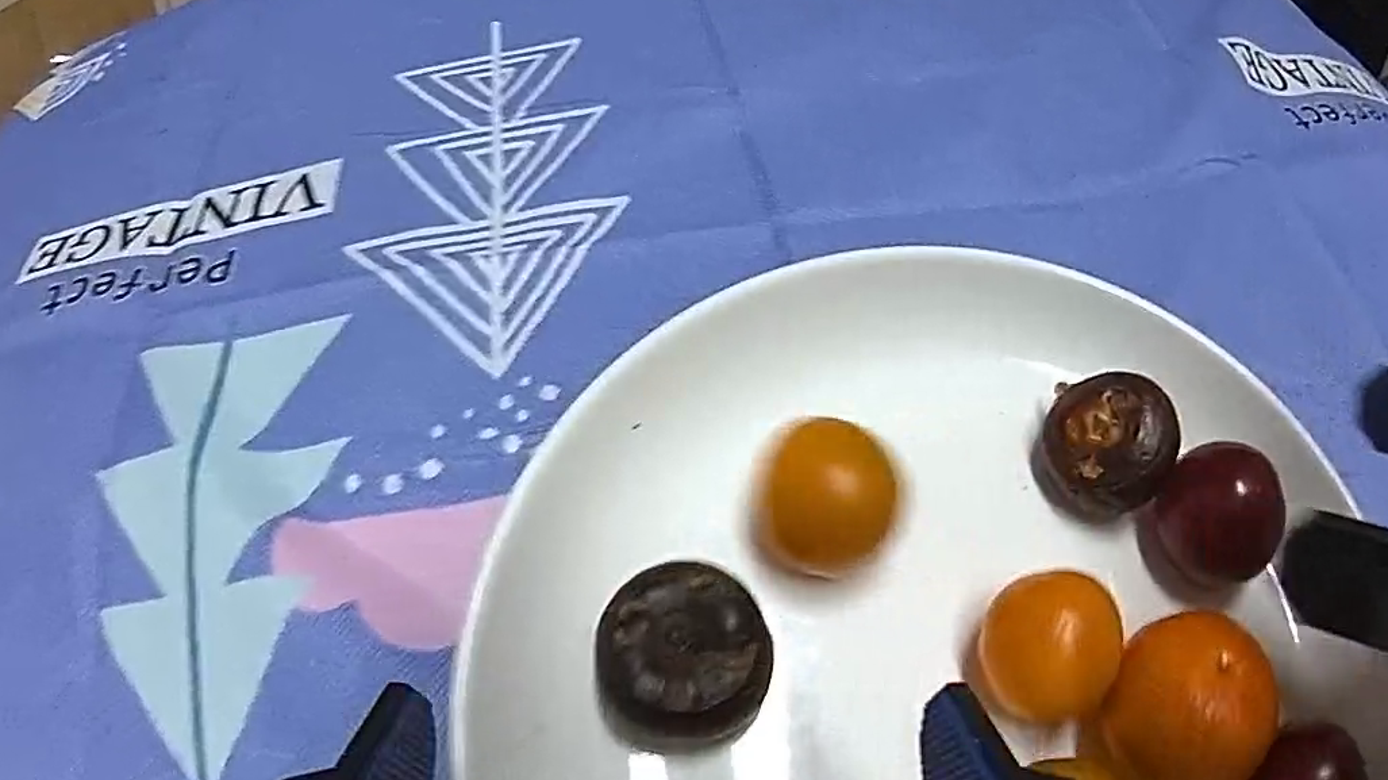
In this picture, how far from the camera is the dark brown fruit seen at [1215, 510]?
approximately 18.4 cm

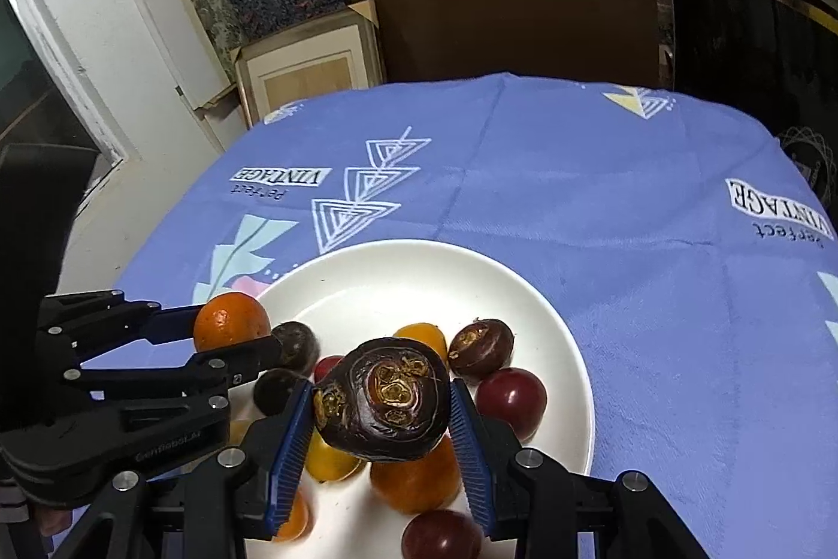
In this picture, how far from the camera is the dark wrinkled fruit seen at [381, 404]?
approximately 10.5 cm

